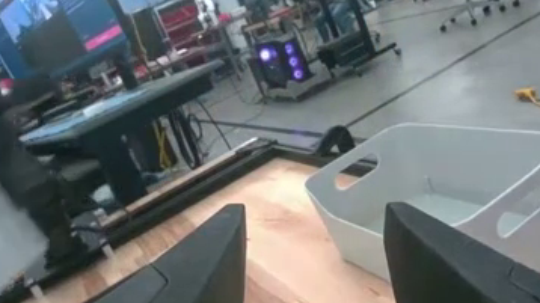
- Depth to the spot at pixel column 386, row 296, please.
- approximately 15.7 in
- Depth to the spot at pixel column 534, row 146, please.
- approximately 14.9 in
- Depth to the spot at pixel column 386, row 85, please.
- approximately 168.8 in
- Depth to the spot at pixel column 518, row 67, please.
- approximately 137.5 in
